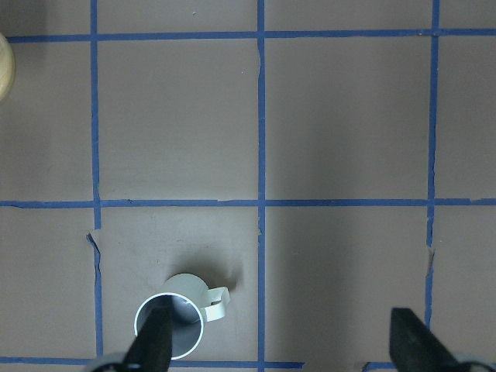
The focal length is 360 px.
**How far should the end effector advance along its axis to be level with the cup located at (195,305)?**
258mm.

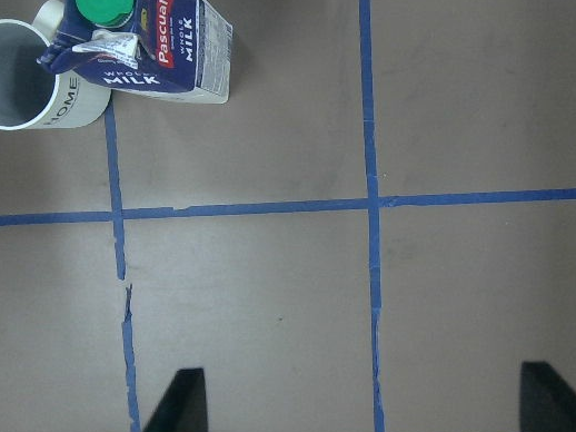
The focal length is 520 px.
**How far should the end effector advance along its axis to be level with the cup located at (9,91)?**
302mm.

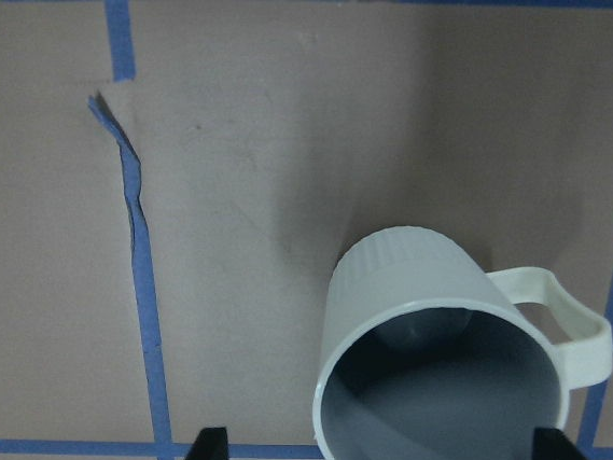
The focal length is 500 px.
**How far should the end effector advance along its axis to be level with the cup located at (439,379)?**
77mm.

